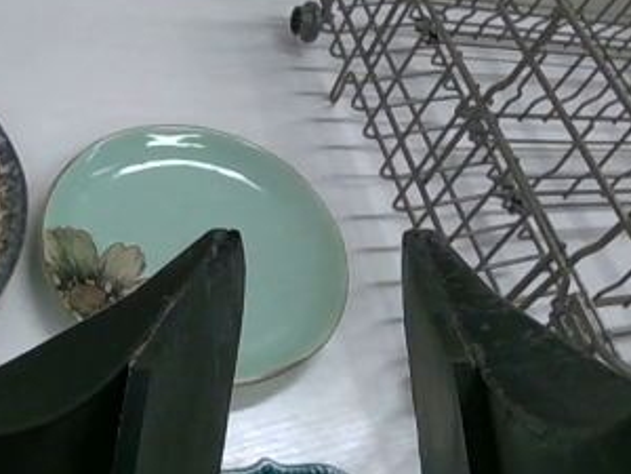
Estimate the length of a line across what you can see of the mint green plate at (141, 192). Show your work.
Real span: about 19.8 cm
Edges: (55, 183), (344, 304)
Span in pixels = sqrt((344 - 55)^2 + (304 - 183)^2) = 313 px
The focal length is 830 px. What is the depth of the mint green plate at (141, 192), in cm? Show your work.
Distance from the camera = focal length * real span / span in pixels = 830 * 19.8 / 313 = 52.5 cm
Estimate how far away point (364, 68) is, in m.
0.732
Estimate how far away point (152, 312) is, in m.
0.100
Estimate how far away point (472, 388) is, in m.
0.076
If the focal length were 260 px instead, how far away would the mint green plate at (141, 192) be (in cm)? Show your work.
Distance from the camera = focal length * real span / span in pixels = 260 * 19.8 / 313 = 16.4 cm
